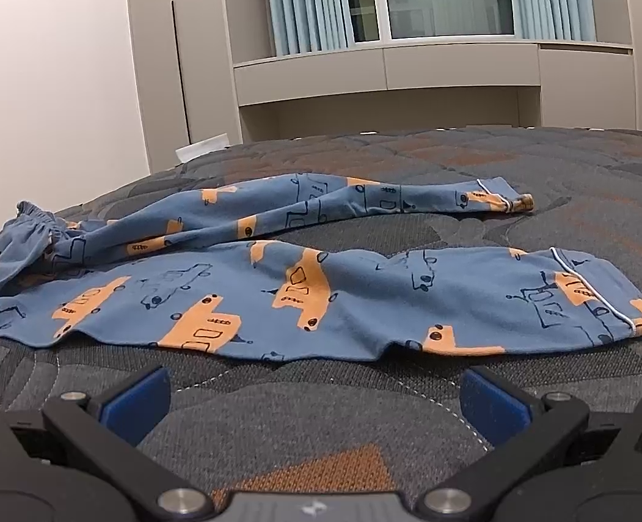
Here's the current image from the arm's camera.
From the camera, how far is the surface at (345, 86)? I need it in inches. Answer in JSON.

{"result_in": 70.7}

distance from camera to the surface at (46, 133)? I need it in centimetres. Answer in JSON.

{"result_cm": 148.3}

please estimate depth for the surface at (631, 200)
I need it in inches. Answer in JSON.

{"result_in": 18.1}

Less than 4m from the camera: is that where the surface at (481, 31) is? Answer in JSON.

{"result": true}

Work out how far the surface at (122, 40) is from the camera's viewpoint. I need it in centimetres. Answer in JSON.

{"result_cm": 183.5}

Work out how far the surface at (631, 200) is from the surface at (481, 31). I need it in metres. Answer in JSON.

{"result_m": 2.242}

